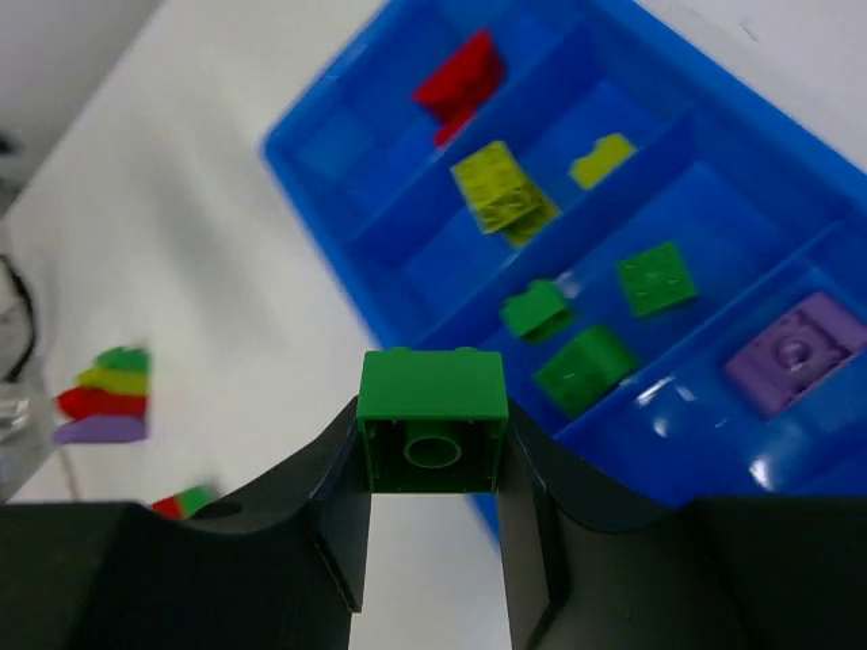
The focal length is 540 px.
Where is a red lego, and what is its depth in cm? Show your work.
Position in the image: (465, 81)
Edge pixels: (432, 115), (496, 51)
Size in pixels = sqrt((496 - 432)**2 + (115 - 51)**2) = 91 px
True size ~ 5.7 cm
Distance from the camera = focal length * true size / size in pixels = 540 * 5.7 / 91 = 33.8 cm
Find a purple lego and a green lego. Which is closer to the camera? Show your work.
Purple lego: pixel (817, 337), depth ~ 23.7 cm
Green lego: pixel (431, 416), depth ~ 11.2 cm
Compare the depths: 11.2 < 23.7
Closer to the camera: green lego
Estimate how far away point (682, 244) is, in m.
0.288
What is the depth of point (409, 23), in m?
0.319
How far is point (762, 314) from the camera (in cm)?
26.3
